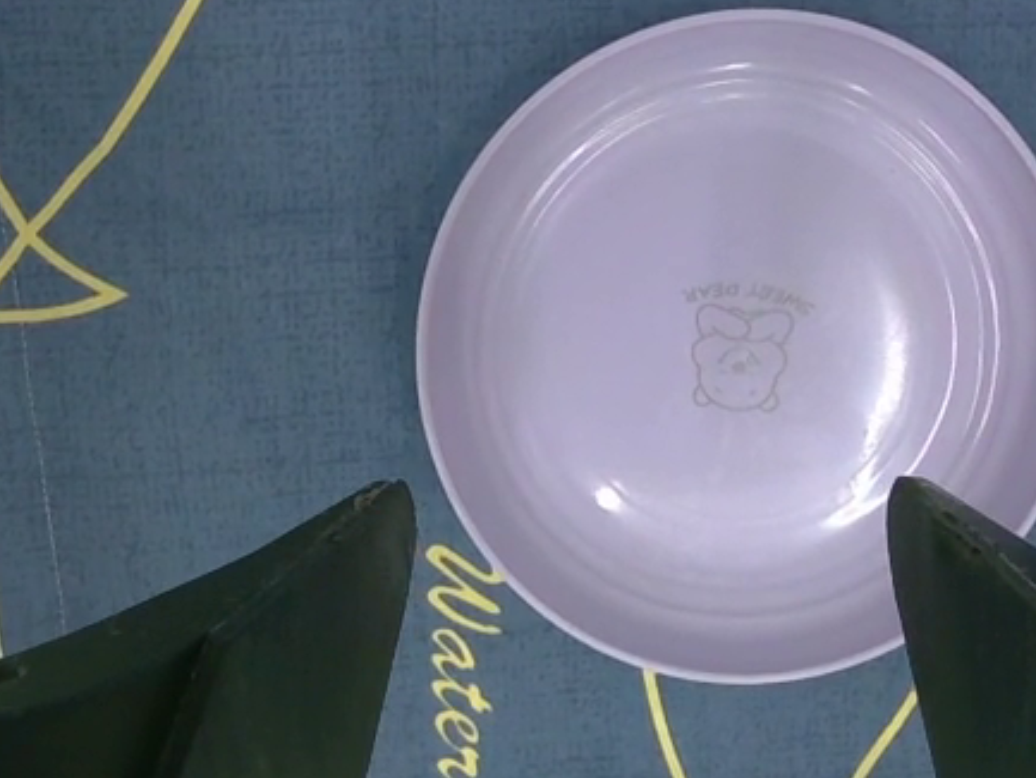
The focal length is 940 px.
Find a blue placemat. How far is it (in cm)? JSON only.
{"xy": [228, 39], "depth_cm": 27.4}
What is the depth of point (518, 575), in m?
0.28
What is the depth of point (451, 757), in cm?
31.4
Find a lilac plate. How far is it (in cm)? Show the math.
Position in the image: (754, 274)
Opposite edges: (498, 569), (997, 115)
Span in the image = √((997 − 498)² + (569 − 115)²) = 675 px
True span ≈ 19.7 cm
Distance = focal length × true span ÷ span in the image = 940 × 19.7 ÷ 675 = 27.4 cm
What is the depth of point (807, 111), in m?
0.28
